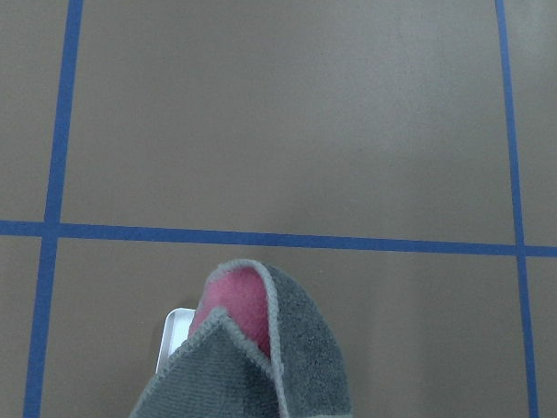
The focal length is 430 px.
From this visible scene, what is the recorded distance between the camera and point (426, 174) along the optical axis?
384mm

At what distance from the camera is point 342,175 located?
36.1 cm

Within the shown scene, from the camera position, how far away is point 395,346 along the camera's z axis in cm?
34.8

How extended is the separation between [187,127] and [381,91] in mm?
177

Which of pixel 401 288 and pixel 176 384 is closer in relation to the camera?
pixel 176 384

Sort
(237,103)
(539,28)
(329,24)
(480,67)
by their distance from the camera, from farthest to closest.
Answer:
(539,28) > (480,67) > (329,24) > (237,103)

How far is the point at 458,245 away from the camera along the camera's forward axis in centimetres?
38.0

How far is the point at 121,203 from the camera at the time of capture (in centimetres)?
31.1

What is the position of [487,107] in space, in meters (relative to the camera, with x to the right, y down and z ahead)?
(0.202, -0.098, 0.415)

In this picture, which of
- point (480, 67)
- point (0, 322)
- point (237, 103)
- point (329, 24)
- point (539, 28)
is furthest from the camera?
point (539, 28)

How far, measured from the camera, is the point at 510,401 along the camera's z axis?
368 mm

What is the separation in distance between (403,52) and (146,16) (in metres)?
0.228

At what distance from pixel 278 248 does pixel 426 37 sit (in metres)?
0.252

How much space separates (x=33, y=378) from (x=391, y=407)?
262 millimetres

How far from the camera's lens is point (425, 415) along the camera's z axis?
0.345 meters

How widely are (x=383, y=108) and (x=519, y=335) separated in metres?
0.237

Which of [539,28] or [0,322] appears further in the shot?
[539,28]

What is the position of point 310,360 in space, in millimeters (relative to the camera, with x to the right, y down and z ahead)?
(14, 68, 191)

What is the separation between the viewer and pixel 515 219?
1.318 feet

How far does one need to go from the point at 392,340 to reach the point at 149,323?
0.629 ft

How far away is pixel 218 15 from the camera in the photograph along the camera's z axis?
14.01 inches

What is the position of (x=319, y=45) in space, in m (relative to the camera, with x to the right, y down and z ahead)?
(0.036, -0.143, 0.377)

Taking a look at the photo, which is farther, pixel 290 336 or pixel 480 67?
pixel 480 67
